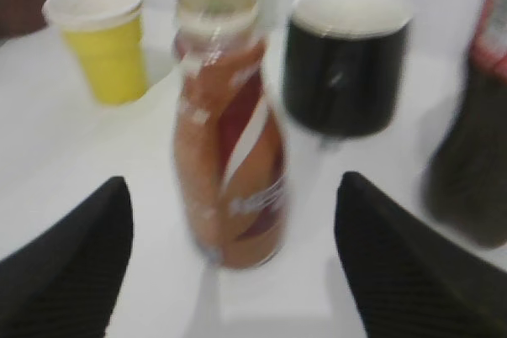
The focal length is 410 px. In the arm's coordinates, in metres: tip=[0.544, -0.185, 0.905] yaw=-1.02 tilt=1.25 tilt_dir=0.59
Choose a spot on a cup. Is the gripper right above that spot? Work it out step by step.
Cup: at (100, 41)
Going straight down, the gripper lands: below the image
Error right in the image ≈ -0.115 m
Error up in the image ≈ 0.223 m
Image right, in the arm's axes = (cos(yaw), sin(yaw)) = (cos(-1.02), sin(-1.02)) = (0.523, -0.852)
Image up, in the arm's axes = (-sin(yaw), cos(yaw)) = (0.852, 0.523)
Move = error right * image right + error up * image up = -0.115 * (0.523, -0.852) + 0.223 * (0.852, 0.523) = (0.130, 0.215) m
Goal = tip + move = (0.544, -0.185) + (0.130, 0.215) = (0.674, 0.030) m
Distance to move = sqrt(0.130^2 + 0.215^2) = 0.251 m
Lined up (within 0.02 m)? 0.251 >= 0.02, so no
